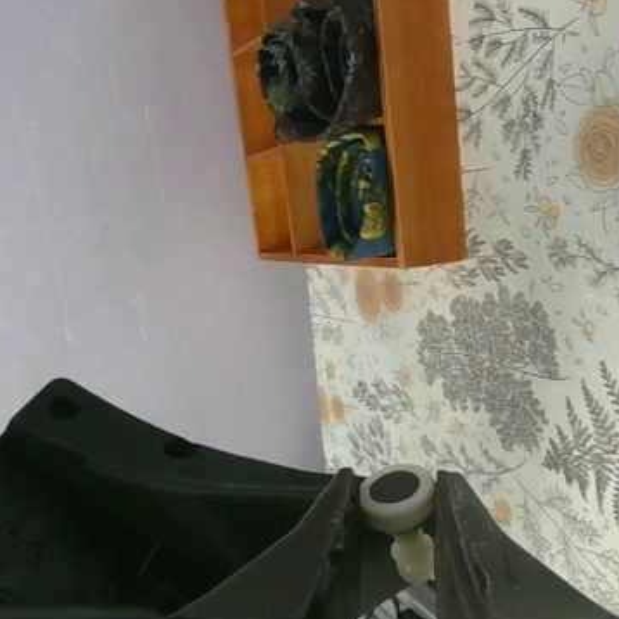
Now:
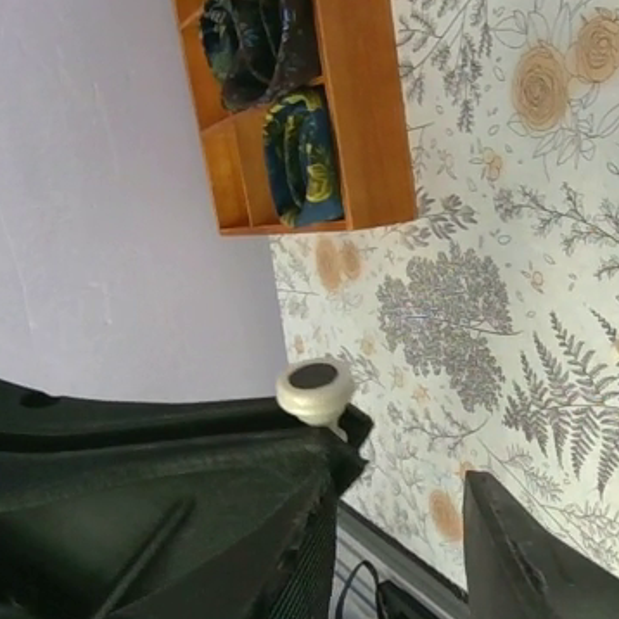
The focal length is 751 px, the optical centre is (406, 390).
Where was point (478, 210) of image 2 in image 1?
[530, 255]
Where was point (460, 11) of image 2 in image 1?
[525, 63]
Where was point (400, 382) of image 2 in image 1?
[436, 416]
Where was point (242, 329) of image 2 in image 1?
[273, 351]
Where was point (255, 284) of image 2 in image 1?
[289, 307]
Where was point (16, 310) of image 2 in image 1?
[55, 324]
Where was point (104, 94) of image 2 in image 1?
[154, 116]
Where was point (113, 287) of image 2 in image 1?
[150, 305]
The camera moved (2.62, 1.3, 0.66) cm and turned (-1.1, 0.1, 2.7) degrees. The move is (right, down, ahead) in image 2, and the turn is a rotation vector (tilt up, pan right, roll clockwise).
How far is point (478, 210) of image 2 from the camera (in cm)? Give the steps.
Match in image 1: (530, 255)
Lens distortion: small
Without the rotation = (530, 255) rotated by (1.1, -0.1, -2.7) degrees = (522, 234)
Disparity in x = 522 - 478 = 44 px
Pixels from centre = 522 - 406 = 116 px
Depth = (focal length * move right - pixels from centre * move ahead) / disparity = (751 * 2.62 - 116 * 0.66) / 44 = (1967.62 - 76.56) / 44 = 1891.06 / 44 = 43.0 cm
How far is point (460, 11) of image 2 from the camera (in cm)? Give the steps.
Match in image 1: (525, 63)
Lens distortion: small
Without the rotation = (525, 63) rotated by (1.1, -0.1, -2.7) degrees = (509, 41)
Disparity in x = 509 - 460 = 49 px
Pixels from centre = 509 - 406 = 103 px
Depth = (focal length * move right - pixels from centre * move ahead) / disparity = (751 * 2.62 - 103 * 0.66) / 49 = (1967.62 - 67.98) / 49 = 1899.64 / 49 = 38.8 cm
